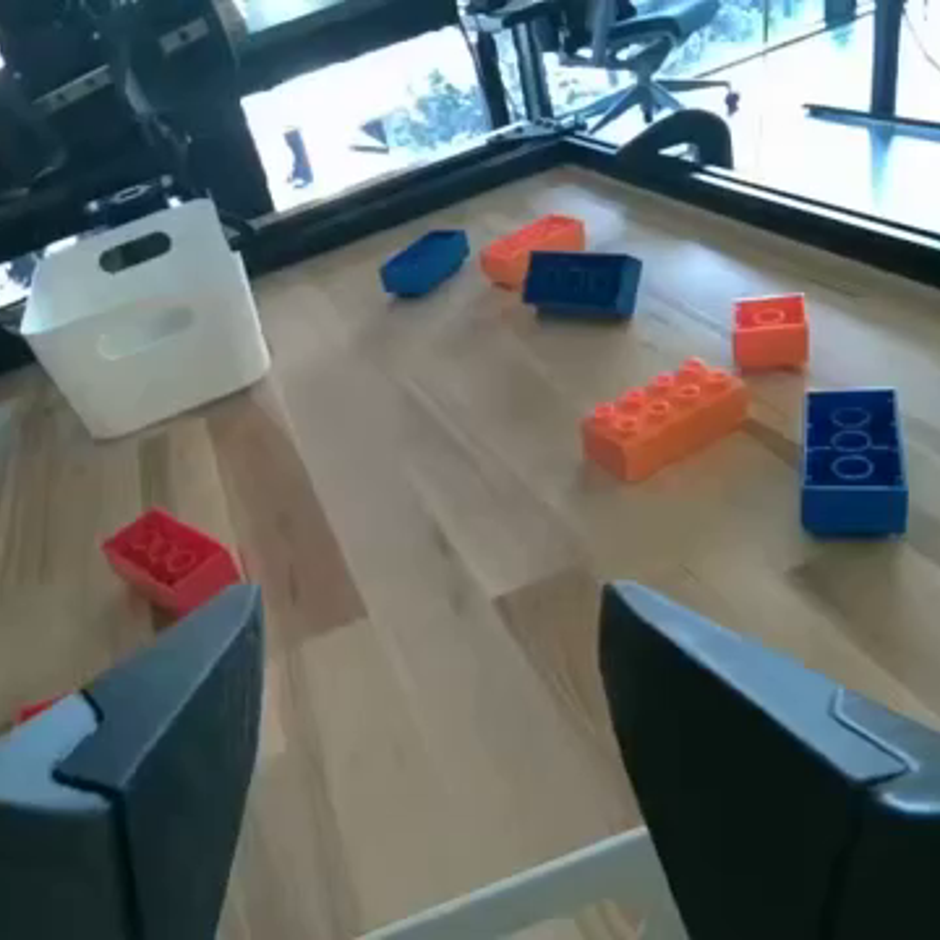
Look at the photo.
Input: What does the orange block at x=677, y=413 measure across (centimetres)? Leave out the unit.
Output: 3.6
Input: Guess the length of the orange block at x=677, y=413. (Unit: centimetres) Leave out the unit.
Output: 7.2
